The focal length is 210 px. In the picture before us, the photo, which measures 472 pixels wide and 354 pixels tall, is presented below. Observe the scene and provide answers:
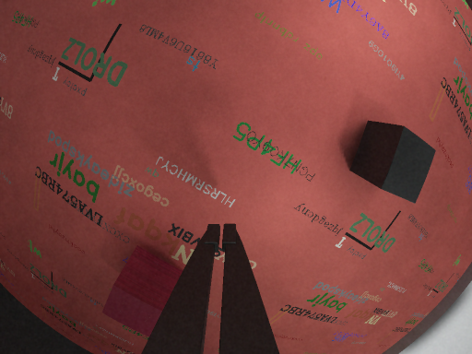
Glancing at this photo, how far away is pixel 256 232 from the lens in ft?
0.58

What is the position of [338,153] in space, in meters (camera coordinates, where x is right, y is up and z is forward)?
(0.083, 0.019, 0.157)

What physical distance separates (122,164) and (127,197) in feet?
0.10

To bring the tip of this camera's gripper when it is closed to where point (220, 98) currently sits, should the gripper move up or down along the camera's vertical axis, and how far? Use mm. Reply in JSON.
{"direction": "up", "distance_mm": 88}

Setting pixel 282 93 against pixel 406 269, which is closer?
pixel 282 93

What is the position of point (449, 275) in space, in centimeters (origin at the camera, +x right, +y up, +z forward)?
(42.1, -19.6, 23.2)

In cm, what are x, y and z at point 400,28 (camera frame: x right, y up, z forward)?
(15.4, 13.8, 12.1)

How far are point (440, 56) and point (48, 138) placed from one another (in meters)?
0.41

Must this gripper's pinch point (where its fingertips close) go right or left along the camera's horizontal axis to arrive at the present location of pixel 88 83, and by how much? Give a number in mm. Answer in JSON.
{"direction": "left", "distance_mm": 113}

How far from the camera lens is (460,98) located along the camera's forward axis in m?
0.14

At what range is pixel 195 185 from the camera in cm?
16.2

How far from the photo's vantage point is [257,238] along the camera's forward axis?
0.585 ft

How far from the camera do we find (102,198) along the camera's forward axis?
165mm

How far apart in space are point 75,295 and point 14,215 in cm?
14.2

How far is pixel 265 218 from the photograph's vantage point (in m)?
0.17

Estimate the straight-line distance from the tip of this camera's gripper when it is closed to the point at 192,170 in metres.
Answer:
0.05

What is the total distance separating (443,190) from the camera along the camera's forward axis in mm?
172

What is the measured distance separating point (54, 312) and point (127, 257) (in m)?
0.29

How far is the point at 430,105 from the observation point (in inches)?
5.62

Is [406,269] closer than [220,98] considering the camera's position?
No

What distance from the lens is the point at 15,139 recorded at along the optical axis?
5.62 inches

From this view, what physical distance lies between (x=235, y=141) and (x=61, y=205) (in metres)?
0.19

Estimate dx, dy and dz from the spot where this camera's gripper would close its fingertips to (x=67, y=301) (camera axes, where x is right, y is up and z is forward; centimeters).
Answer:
(-25.2, -15.9, 8.2)

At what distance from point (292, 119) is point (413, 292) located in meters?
0.35
